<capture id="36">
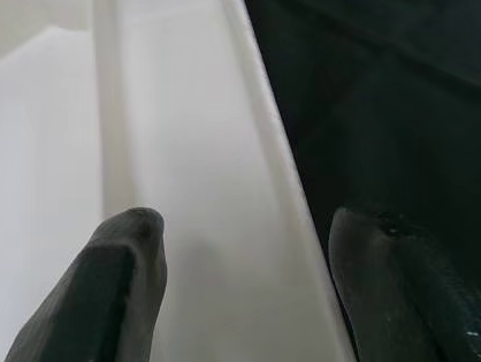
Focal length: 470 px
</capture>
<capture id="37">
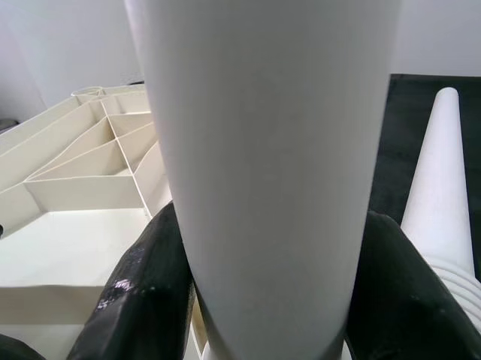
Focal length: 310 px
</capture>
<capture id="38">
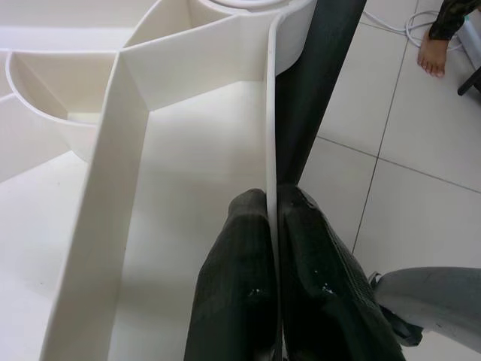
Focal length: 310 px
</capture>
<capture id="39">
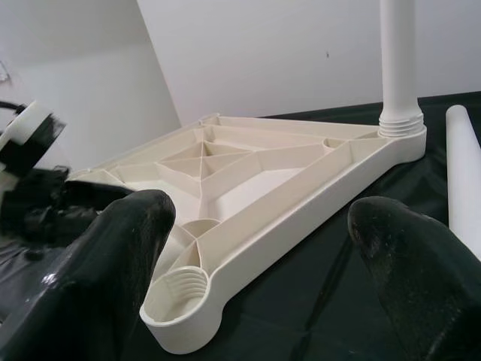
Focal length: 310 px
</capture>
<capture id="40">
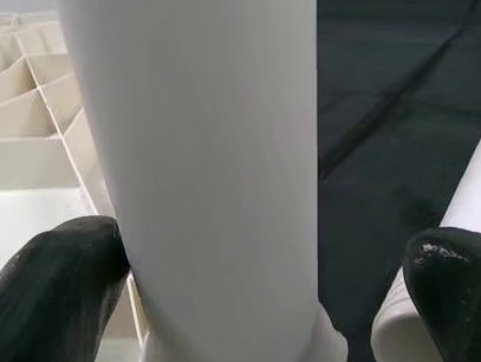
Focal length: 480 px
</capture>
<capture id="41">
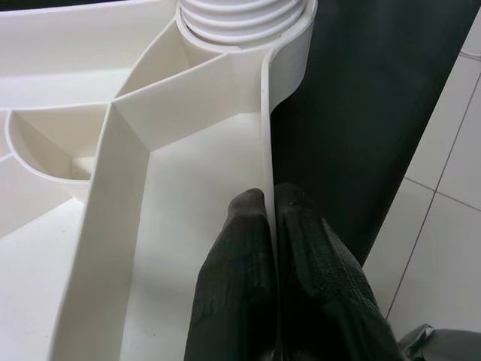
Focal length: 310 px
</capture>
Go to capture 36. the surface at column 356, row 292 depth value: 8.9 cm
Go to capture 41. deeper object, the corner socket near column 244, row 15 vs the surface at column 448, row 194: The surface at column 448, row 194
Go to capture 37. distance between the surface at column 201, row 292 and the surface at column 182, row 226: 1.6 cm
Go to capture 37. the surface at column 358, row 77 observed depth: 5.3 cm
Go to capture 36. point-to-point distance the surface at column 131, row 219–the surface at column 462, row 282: 5.6 cm
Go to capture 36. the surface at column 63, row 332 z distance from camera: 6.0 cm
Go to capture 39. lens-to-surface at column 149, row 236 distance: 8.0 cm
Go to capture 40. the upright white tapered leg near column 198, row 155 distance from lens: 6.8 cm
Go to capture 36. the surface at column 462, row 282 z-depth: 6.8 cm
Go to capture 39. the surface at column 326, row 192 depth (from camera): 25.1 cm
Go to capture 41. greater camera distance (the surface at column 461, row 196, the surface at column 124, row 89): The surface at column 461, row 196
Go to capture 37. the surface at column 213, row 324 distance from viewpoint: 6.5 cm
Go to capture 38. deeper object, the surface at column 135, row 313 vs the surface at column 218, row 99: The surface at column 218, row 99
